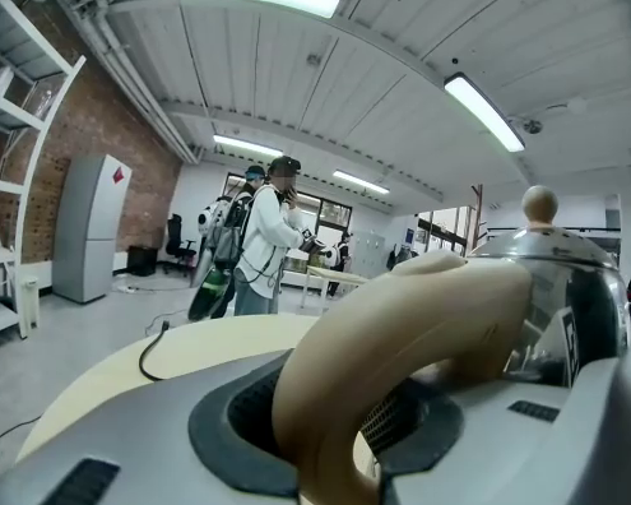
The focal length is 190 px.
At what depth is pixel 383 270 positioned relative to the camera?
5205 millimetres

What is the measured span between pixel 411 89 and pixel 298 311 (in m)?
3.38

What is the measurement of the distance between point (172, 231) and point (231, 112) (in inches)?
100.74

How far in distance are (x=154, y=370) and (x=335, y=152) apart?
3484 mm

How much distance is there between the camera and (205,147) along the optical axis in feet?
12.78

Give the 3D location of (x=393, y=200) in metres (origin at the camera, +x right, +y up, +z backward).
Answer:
(2.050, 1.378, -4.783)

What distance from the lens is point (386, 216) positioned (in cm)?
521.4

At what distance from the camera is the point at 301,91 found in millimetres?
1999

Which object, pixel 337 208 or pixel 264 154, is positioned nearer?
pixel 264 154

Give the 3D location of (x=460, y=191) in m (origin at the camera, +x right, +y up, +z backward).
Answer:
(3.072, 1.307, -3.397)

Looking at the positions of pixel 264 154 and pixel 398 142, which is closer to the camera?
pixel 398 142

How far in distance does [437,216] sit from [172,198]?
681.4cm

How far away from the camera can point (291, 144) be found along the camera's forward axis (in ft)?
11.20

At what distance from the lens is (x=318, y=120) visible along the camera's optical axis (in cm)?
254.0

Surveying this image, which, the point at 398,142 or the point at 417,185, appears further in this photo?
the point at 417,185

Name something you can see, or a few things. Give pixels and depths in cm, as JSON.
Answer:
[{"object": "beige handle", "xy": [411, 353], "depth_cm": 6.1}]

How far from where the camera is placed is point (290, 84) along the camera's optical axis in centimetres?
190.9

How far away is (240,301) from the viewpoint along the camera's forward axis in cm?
109.9
